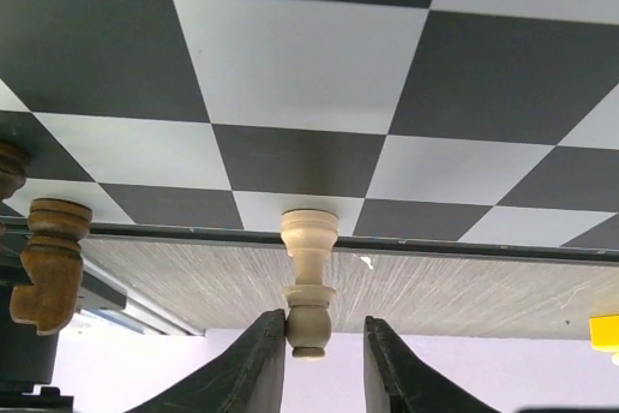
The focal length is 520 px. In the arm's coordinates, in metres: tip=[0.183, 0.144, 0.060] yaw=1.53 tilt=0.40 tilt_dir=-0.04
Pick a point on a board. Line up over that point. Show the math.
Board: at (300, 67)
Spot straight below the gripper: (320, 319)
Offset right in the image ≈ -0.002 m
Offset up in the image ≈ 0.075 m
Image right, in the arm's axes = (cos(yaw), sin(yaw)) = (cos(1.53), sin(1.53)) = (0.041, 0.999)
Image up, in the arm's axes = (-sin(yaw), cos(yaw)) = (-0.999, 0.041)
Move = offset right × image right + offset up × image up = -0.002 × (0.041, 0.999) + 0.075 × (-0.999, 0.041) = (-0.075, 0.001) m
New position = tip + move = (0.183, 0.144) + (-0.075, 0.001) = (0.108, 0.145) m
Length of the move = √((-0.075)² + 0.001²) = 0.075 m
Lined up before moving (within 0.02 m)? 0.075 ≥ 0.02, so no
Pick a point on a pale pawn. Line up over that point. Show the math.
Pale pawn: at (308, 271)
Spot straight below the gripper: (320, 319)
Offset right in the image ≈ -0.003 m
Offset up in the image ≈ 0.005 m
Image right, in the arm's axes = (cos(yaw), sin(yaw)) = (cos(1.53), sin(1.53)) = (0.041, 0.999)
Image up, in the arm's axes = (-sin(yaw), cos(yaw)) = (-0.999, 0.041)
Move = offset right × image right + offset up × image up = -0.003 × (0.041, 0.999) + 0.005 × (-0.999, 0.041) = (-0.005, -0.003) m
New position = tip + move = (0.183, 0.144) + (-0.005, -0.003) = (0.178, 0.141) m
Length of the move = √((-0.005)² + (-0.003)²) = 0.006 m
Lined up before moving (within 0.02 m)? 0.006 < 0.02, so yes
